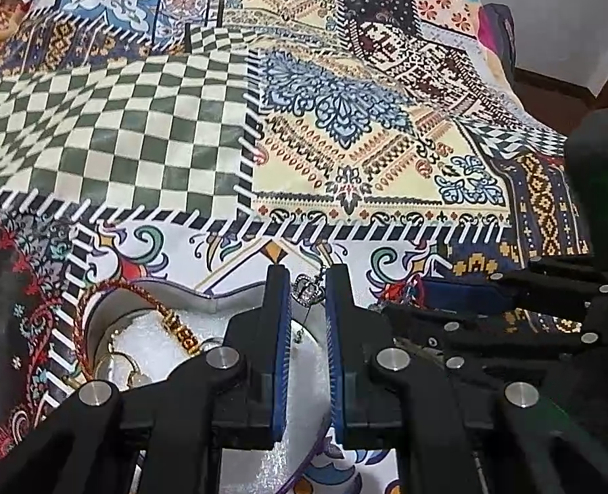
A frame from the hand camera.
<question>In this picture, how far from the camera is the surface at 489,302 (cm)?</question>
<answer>about 19.6 cm</answer>
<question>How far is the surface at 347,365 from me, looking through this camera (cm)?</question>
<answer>about 8.4 cm</answer>
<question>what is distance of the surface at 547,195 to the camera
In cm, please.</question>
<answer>about 27.3 cm</answer>
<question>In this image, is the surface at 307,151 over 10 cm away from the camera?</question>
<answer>yes</answer>
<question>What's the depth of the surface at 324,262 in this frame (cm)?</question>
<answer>about 22.3 cm</answer>
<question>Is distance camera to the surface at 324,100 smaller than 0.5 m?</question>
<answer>yes</answer>
